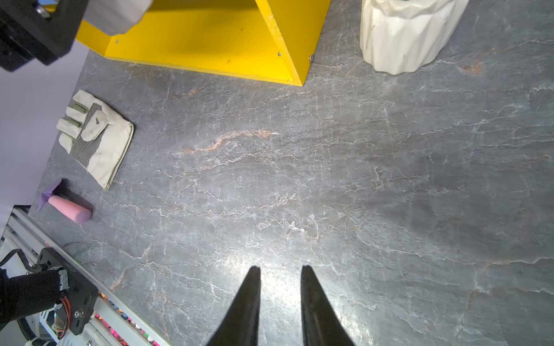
jaw tip to the white pot @ <406, 29> distance	21.4 cm
